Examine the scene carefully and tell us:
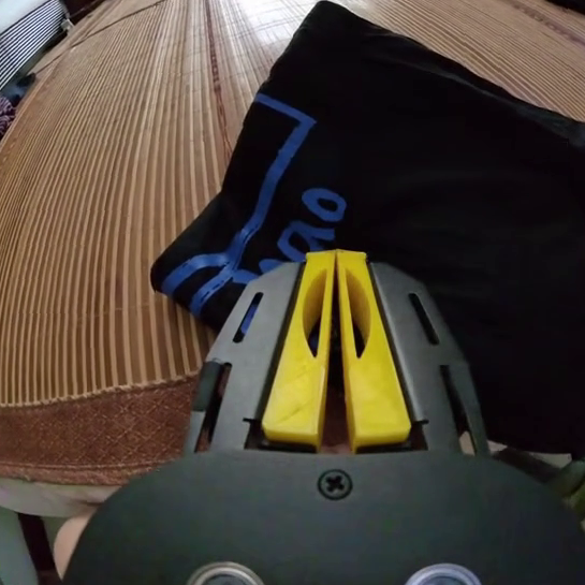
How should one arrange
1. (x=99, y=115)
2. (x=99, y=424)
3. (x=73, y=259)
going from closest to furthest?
(x=99, y=424), (x=73, y=259), (x=99, y=115)

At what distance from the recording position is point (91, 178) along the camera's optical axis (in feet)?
1.09

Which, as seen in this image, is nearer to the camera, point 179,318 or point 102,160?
point 179,318

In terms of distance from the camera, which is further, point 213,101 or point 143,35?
point 143,35

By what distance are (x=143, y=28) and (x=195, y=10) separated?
160 mm

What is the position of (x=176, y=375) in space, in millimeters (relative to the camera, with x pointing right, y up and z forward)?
(-86, -61, 215)

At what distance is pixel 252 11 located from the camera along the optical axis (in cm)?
48.8

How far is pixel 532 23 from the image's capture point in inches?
13.90

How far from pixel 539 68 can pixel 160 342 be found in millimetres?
636

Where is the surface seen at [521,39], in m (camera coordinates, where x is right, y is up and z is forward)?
(0.421, 0.473, 0.330)

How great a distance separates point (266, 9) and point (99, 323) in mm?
689

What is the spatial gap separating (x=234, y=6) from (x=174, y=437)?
2.776 ft

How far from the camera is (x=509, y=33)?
340 millimetres

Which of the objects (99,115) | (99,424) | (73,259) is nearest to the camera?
(99,424)

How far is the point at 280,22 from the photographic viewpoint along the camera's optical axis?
17.13 inches

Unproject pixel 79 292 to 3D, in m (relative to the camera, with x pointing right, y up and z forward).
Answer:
(-0.210, -0.005, 0.263)

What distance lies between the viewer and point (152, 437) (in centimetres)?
19.7

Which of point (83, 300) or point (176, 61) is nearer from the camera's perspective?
point (83, 300)

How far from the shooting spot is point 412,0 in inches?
16.88

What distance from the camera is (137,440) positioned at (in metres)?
0.20

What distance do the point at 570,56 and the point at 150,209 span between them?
2.478ft

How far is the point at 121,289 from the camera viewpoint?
0.833 ft

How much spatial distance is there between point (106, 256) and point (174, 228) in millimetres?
78
